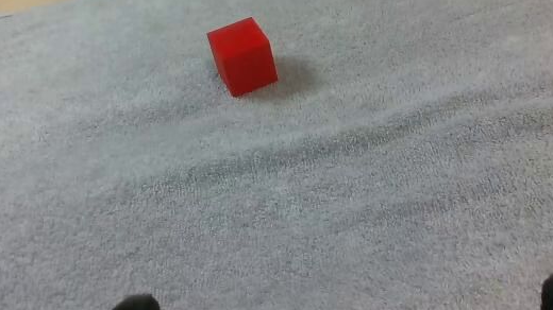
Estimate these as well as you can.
What's the red cube at (240, 46)'s width (mm)? Reply in plain English. Answer: A grasp on the red cube at (240, 46) requires a jaw opening of about 43 millimeters.
Depth to the red cube at (240, 46), please. Measure in mm. Reply in plain English. Answer: The range from the camera to the red cube at (240, 46) is 473 millimeters.
